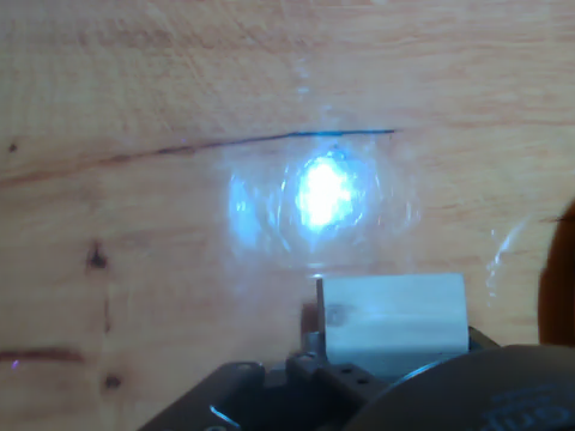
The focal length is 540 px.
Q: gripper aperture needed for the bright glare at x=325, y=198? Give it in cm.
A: 3.5 cm wide.
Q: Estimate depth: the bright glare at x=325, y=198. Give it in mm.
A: That's 329 mm.
